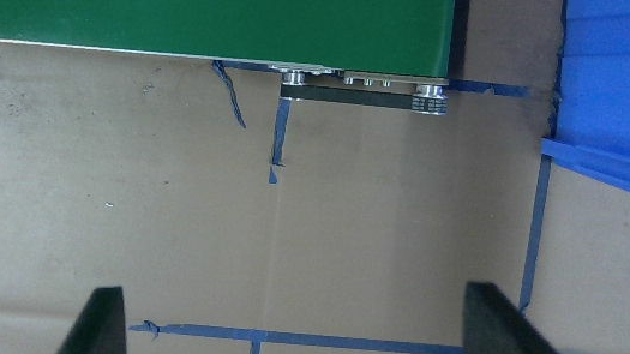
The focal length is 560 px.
1. you're the gripper. is the blue bin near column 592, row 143 less than 20 centimetres from your fingertips? Write 1 for yes and 0 for no.
0
